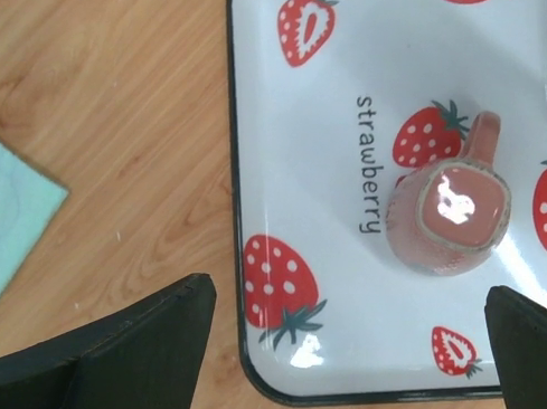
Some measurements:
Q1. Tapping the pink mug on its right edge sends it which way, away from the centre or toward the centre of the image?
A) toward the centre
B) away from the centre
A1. A

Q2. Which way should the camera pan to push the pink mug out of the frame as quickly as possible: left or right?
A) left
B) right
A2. A

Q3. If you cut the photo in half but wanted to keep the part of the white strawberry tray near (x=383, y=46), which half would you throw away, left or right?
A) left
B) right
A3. A

